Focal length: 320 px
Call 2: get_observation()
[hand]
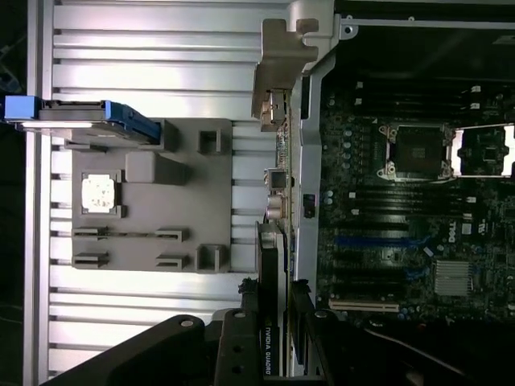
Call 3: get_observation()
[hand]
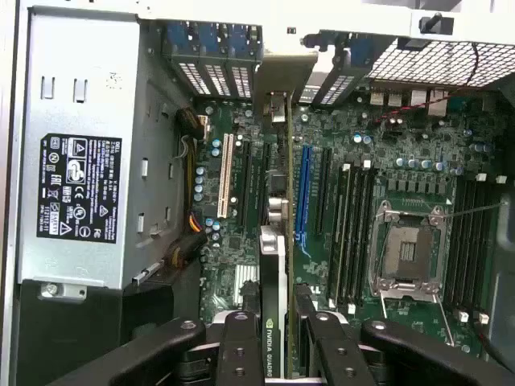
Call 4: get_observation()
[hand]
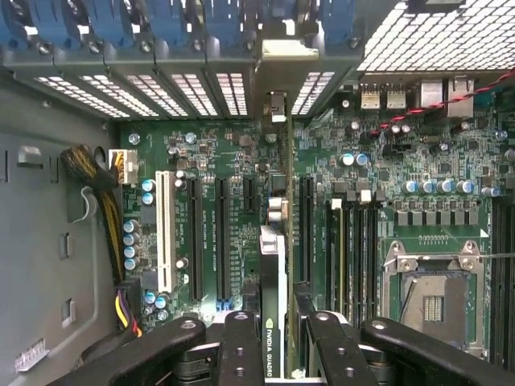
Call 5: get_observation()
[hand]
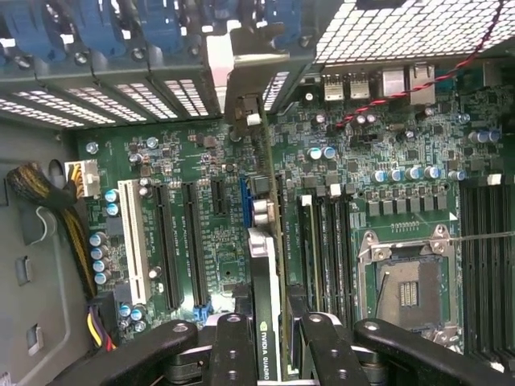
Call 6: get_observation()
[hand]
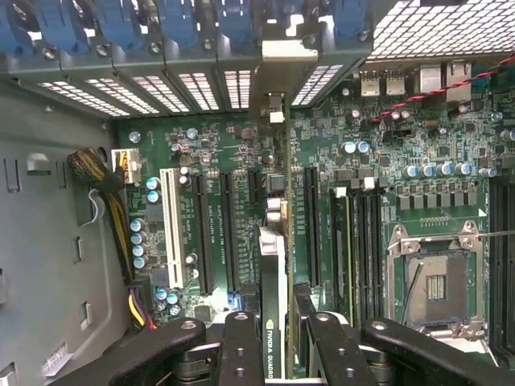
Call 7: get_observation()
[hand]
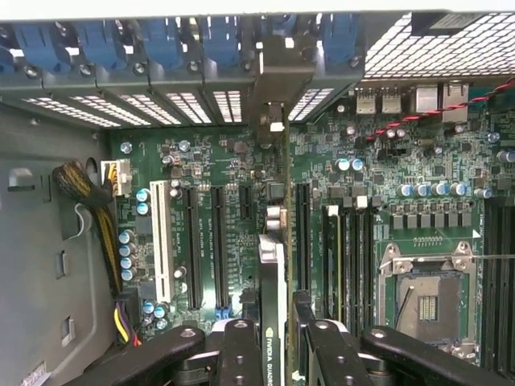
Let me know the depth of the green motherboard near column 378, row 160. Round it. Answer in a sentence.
That's 9in.

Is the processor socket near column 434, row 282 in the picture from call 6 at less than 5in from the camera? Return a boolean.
false

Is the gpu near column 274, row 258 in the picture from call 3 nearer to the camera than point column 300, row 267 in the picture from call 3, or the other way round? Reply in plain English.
The gpu near column 274, row 258 in the picture from call 3, it seems.

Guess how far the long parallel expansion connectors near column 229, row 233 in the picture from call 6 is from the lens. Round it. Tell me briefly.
Close to 9in.

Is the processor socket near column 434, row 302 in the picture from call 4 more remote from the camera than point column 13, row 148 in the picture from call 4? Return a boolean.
true

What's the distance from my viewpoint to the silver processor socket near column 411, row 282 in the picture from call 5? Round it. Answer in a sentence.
It's roughly 9in from the lens.

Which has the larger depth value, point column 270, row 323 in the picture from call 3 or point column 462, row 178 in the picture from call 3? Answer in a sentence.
Point column 462, row 178 in the picture from call 3 is further.

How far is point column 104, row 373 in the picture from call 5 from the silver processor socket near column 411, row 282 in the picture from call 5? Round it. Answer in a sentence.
The distance is about 9in.

